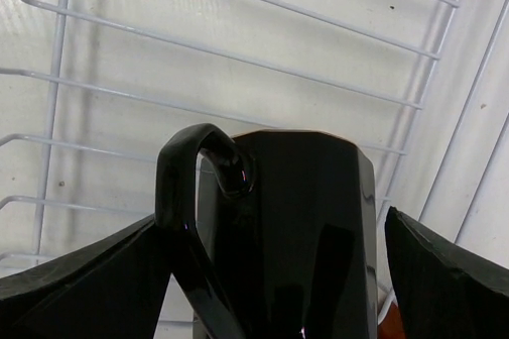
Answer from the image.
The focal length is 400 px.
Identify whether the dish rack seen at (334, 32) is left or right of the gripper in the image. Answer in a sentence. For alignment with the dish rack seen at (334, 32), the direction of travel is right.
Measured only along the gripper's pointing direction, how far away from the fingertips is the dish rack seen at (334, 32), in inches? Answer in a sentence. In the pointing direction, the distance still to close between the jaws and the dish rack seen at (334, 32) is 4.9 inches.
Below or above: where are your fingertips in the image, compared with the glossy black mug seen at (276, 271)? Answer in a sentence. The fingertips appear above the glossy black mug seen at (276, 271) in the image.
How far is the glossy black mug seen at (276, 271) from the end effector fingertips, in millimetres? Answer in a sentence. The gap between the jaw tips and the glossy black mug seen at (276, 271) is about 19 millimetres.
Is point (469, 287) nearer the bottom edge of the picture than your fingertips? Yes.
